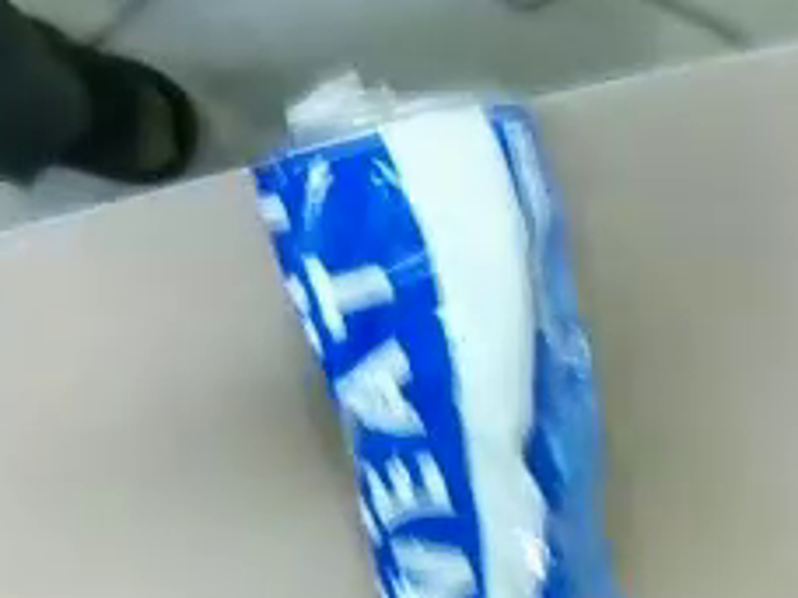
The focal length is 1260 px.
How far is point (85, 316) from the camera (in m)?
0.270
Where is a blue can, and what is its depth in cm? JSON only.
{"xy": [411, 222], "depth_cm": 21.0}
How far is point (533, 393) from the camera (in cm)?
21.6
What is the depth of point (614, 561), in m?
0.263
